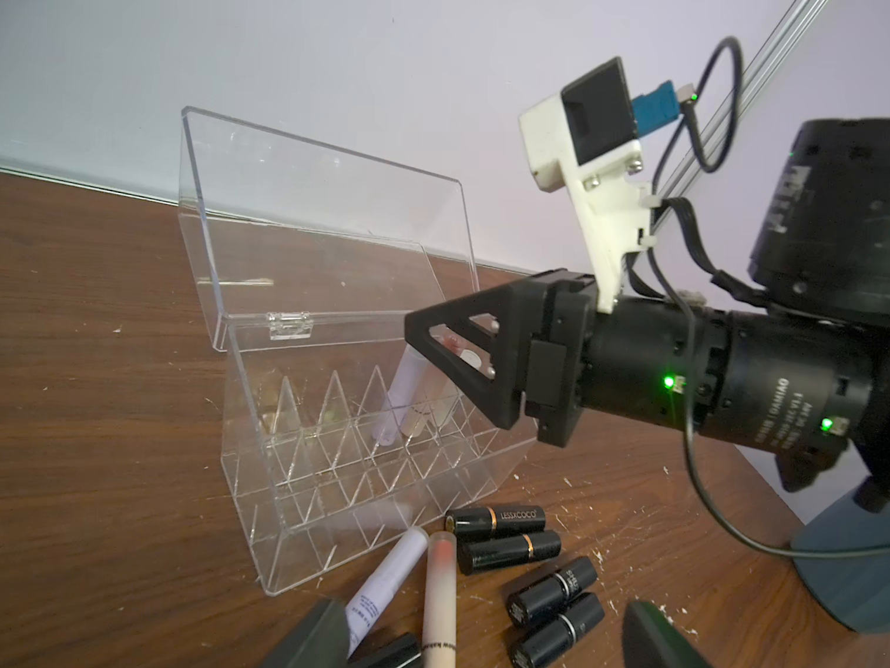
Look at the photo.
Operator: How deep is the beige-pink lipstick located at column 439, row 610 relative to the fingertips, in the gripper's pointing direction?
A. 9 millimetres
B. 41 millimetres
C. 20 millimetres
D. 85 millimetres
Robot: D
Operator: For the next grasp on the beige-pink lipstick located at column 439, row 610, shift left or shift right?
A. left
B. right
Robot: A
